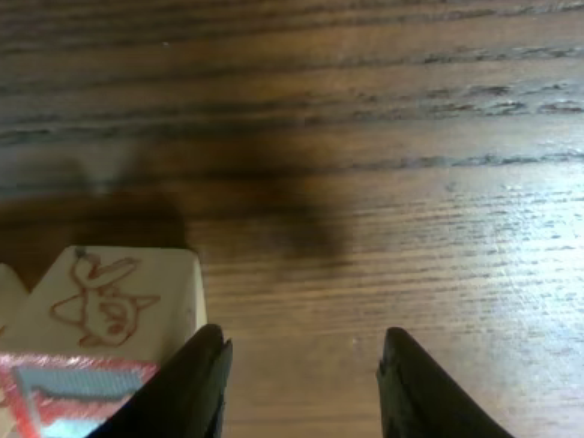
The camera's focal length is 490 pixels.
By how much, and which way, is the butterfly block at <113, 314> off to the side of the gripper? Left by 1.4 inches
